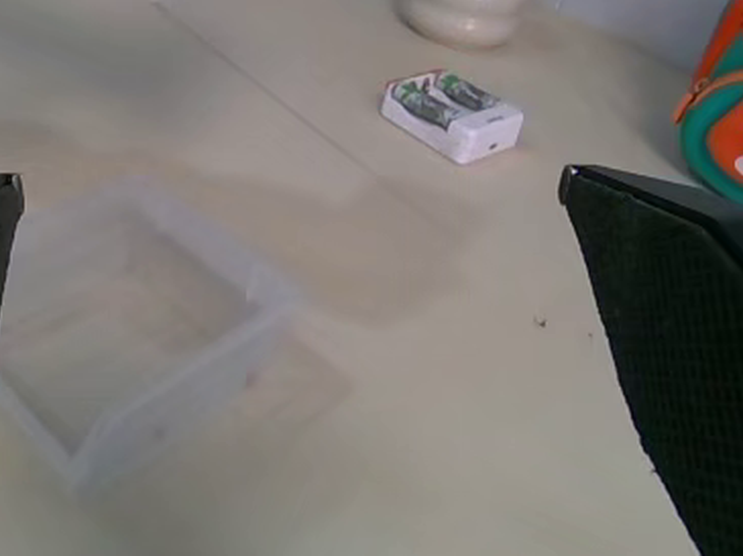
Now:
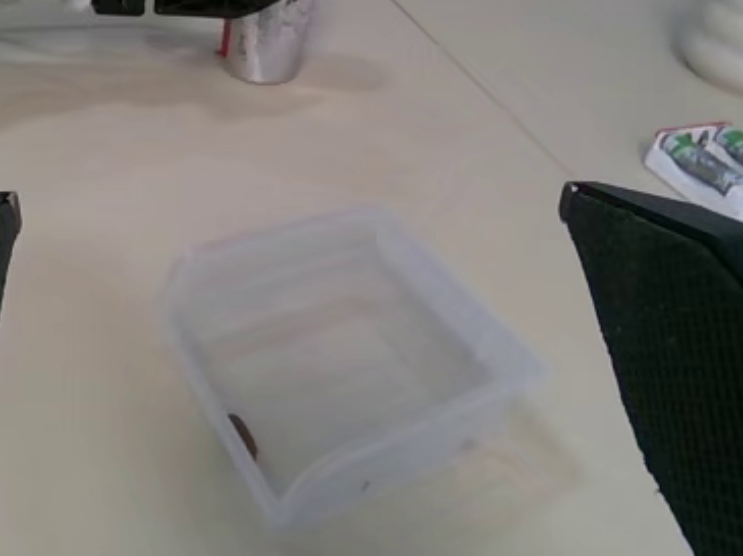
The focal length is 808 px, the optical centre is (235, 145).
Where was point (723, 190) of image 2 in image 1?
[445, 125]
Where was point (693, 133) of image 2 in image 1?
[416, 81]
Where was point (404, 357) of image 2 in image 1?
[182, 311]
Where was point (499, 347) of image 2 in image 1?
[267, 284]
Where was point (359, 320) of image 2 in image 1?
[136, 286]
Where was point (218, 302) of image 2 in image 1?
out of view
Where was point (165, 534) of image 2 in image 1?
out of view
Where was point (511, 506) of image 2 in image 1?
[294, 423]
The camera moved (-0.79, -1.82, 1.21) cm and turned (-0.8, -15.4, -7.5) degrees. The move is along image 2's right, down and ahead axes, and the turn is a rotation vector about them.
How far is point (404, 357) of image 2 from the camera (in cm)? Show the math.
Match in image 1: (182, 311)
Lens distortion: small
With the camera's turn undone = (182, 311) rotated by (0.8, 15.4, 7.5) degrees = (380, 308)
Disparity in y = 308 - 357 = -49 px
Pixels from centre = 308 - 145 = 163 px
Depth = (focal length * move down - pixels from centre * move ahead) / disparity = (808 * (-1.82) - 163 * 1.21) / (-49) = (-1470.56 - 197.23) / (-49) = -1667.79 / (-49) = 34.0 cm
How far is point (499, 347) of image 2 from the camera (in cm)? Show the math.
Match in image 1: (267, 284)
Lens distortion: small
With the camera's turn undone = (267, 284) rotated by (0.8, 15.4, 7.5) degrees = (472, 296)
Disparity in y = 296 - 347 = -51 px
Pixels from centre = 296 - 145 = 151 px
Depth = (focal length * move down - pixels from centre * move ahead) / disparity = (808 * (-1.82) - 151 * 1.21) / (-51) = (-1470.56 - 182.71) / (-51) = -1653.27 / (-51) = 32.4 cm
